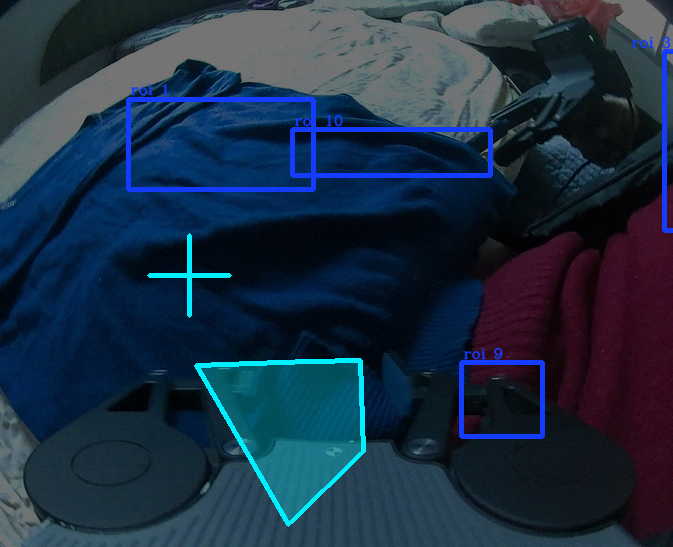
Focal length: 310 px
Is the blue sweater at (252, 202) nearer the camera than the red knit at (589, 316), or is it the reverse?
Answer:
the red knit
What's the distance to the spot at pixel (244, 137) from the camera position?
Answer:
25.9 centimeters
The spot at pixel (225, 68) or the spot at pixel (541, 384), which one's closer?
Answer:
the spot at pixel (541, 384)
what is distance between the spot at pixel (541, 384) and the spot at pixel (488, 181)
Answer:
18.6 centimeters
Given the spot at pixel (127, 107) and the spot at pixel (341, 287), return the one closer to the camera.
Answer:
the spot at pixel (341, 287)
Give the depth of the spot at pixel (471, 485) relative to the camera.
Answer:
4.6 centimeters
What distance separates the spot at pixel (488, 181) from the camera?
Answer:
23.7 centimeters
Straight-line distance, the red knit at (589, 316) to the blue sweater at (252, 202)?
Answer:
22.3 centimeters
